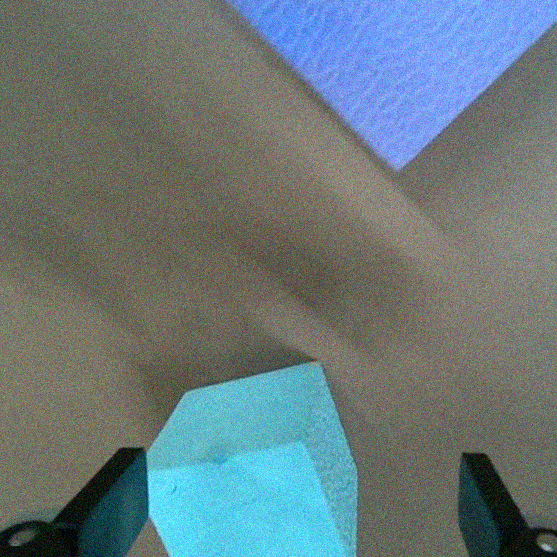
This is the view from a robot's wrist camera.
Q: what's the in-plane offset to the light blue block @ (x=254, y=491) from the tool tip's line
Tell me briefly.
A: 17 millimetres left and 6 millimetres down in the gripper's frame.
